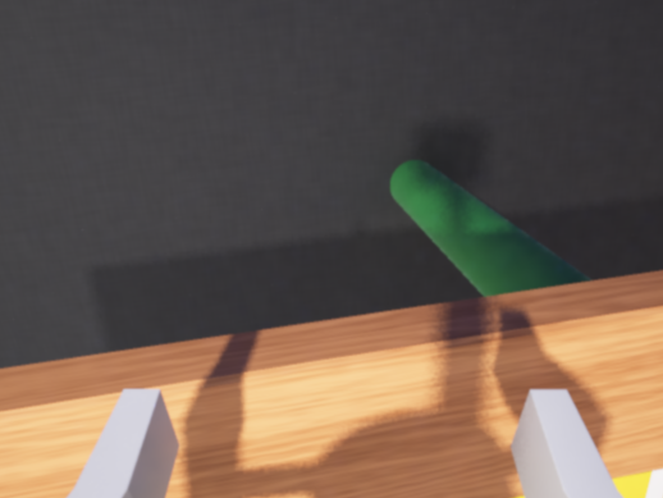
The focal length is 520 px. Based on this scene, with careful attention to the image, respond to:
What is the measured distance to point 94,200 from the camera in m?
0.882

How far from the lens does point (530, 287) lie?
1.695ft

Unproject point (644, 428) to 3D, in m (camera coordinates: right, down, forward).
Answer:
(0.133, 0.076, 0.221)

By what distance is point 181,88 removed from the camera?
0.837 meters

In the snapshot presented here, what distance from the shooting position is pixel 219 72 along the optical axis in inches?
32.94

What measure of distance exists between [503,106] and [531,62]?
8.8 centimetres

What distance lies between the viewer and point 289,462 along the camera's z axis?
0.642ft

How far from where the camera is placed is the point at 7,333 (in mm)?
948

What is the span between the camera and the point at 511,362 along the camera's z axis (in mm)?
195

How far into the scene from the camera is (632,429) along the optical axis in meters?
0.220

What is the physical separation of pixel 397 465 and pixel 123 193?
0.797 m

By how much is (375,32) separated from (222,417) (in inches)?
31.26

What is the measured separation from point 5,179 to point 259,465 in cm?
84.1

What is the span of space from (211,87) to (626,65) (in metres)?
0.744

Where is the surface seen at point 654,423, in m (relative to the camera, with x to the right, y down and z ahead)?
(0.137, 0.074, 0.221)

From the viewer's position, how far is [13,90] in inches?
31.47

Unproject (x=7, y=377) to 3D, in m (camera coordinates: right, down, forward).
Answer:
(-0.114, 0.045, 0.187)
